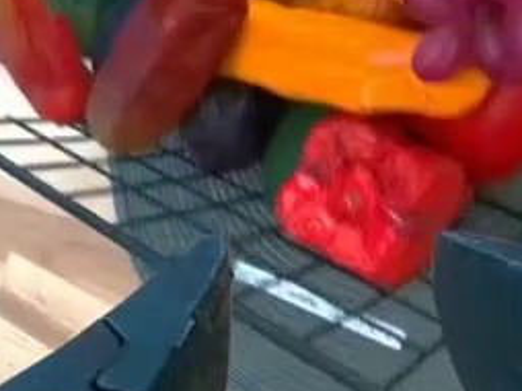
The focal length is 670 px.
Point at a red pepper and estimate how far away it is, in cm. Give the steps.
Position in the image: (375, 196)
Endpoints: (337, 262), (407, 134)
Size in the image = √((407 − 337)² + (262 − 134)²) = 146 px
Physical size ≈ 5.5 cm
Distance = focal length × physical size / size in the image = 670 × 5.5 / 146 = 25.2 cm
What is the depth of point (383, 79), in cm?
24.6
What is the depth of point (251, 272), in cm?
35.8
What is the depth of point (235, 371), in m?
0.356
